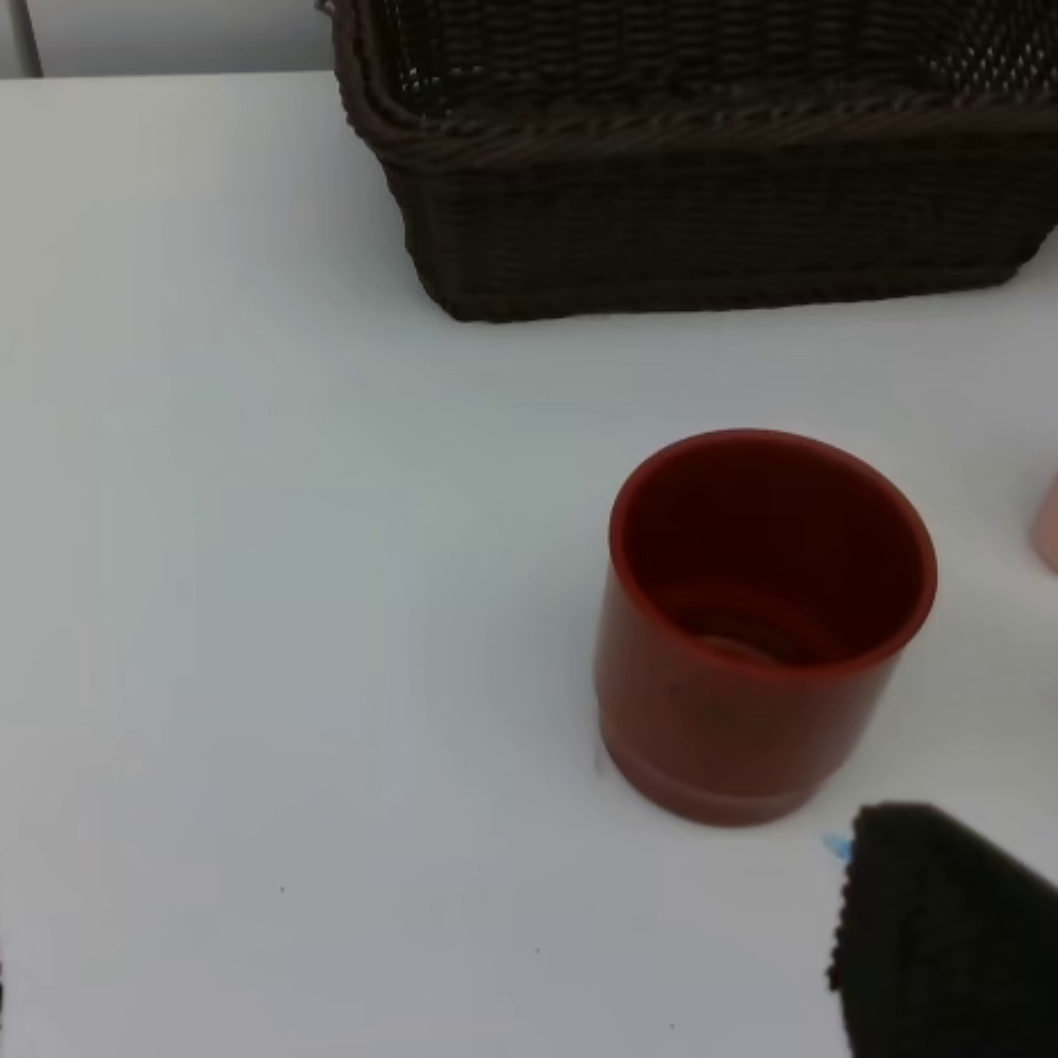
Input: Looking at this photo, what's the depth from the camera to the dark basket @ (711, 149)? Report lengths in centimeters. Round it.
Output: The depth is 48 cm.
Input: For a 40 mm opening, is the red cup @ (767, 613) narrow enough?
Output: No.
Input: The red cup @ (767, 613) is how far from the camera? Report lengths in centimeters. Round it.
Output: Roughly 44 cm from the viewpoint.
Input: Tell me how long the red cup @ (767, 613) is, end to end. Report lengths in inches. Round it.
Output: It's 5 in long.
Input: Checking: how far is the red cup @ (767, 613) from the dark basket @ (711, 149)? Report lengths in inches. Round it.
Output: Roughly 6 in.
